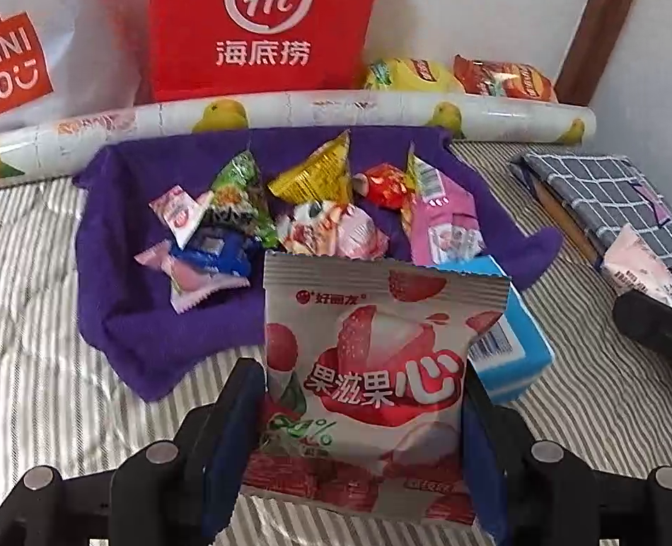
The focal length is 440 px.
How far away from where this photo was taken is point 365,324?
10.6 cm

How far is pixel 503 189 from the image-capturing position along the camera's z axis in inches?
18.11

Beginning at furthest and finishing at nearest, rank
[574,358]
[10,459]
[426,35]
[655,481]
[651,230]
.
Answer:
1. [426,35]
2. [651,230]
3. [574,358]
4. [10,459]
5. [655,481]

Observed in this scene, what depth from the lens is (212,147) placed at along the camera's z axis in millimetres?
377

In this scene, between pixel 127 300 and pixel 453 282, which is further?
pixel 127 300

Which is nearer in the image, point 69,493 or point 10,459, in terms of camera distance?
point 69,493

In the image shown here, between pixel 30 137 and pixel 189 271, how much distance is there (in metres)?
0.227

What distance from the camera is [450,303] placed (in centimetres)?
10.6

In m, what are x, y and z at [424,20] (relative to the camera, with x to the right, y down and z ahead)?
(0.123, -0.356, 0.533)

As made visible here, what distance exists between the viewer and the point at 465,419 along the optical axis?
0.313 feet

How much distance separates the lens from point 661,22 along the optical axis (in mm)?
470

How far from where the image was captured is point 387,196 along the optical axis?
37.3cm

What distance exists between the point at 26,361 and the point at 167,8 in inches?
12.54

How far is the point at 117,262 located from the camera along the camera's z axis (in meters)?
0.268

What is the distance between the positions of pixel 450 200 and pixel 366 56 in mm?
349

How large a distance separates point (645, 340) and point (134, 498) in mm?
169

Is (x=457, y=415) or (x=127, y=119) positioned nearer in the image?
(x=457, y=415)

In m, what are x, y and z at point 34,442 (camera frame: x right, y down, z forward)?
(-0.183, 0.104, 0.203)

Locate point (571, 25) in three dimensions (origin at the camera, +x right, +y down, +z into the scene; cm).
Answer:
(41.4, -43.6, 59.3)

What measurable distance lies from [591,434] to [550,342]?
85mm

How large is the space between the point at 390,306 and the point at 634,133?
740mm

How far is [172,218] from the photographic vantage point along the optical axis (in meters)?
0.266

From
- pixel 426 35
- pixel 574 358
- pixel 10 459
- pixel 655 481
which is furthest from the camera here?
pixel 426 35
